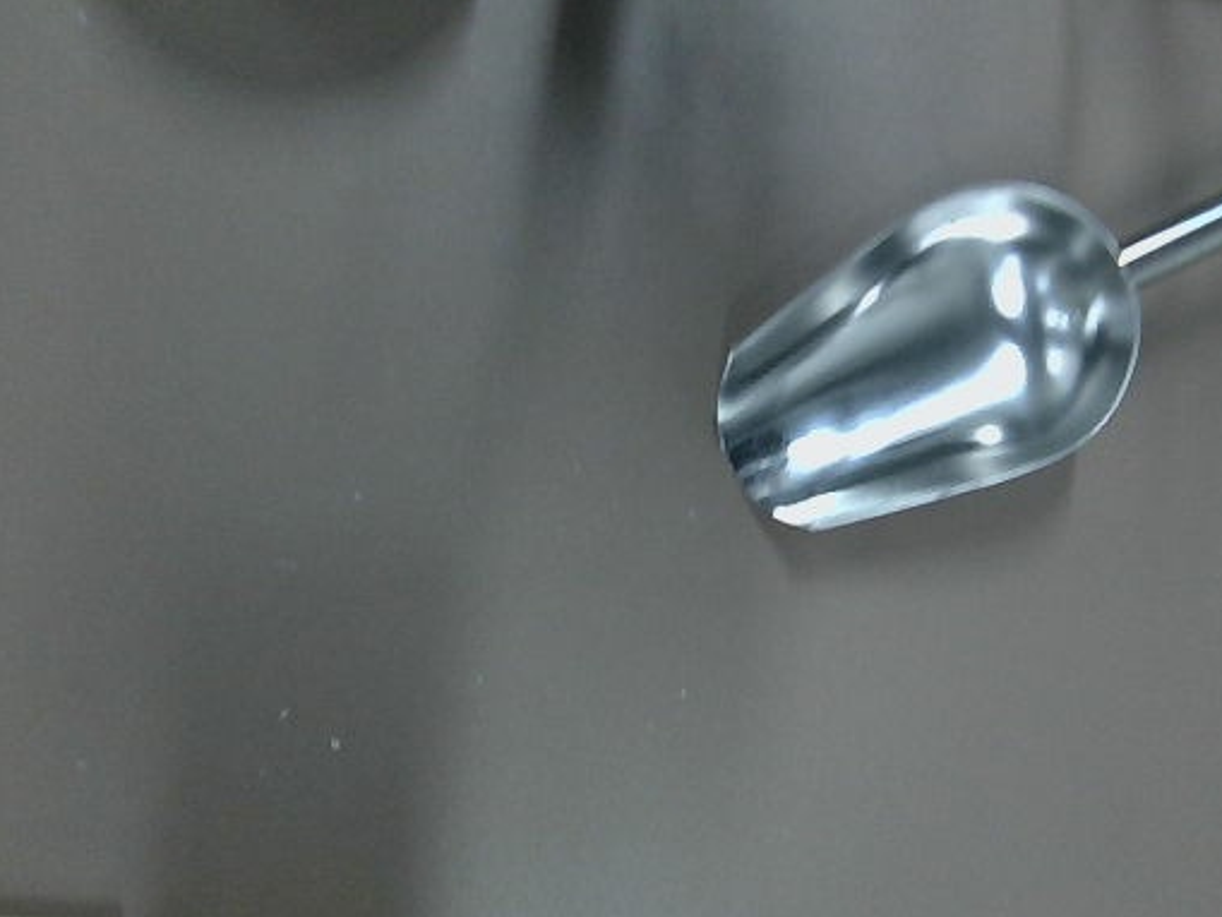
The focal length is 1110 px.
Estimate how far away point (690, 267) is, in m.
0.405
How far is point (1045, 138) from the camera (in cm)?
43.0
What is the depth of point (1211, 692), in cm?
42.1
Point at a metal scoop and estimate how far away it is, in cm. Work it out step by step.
Pixel: (963, 349)
Edge pixels: (984, 188), (1101, 422)
Size in pixels = sqrt((1101 - 984)^2 + (422 - 188)^2) = 262 px
Physical size: about 9.0 cm
Distance = focal length * physical size / size in pixels = 1110 * 9.0 / 262 = 38.1 cm
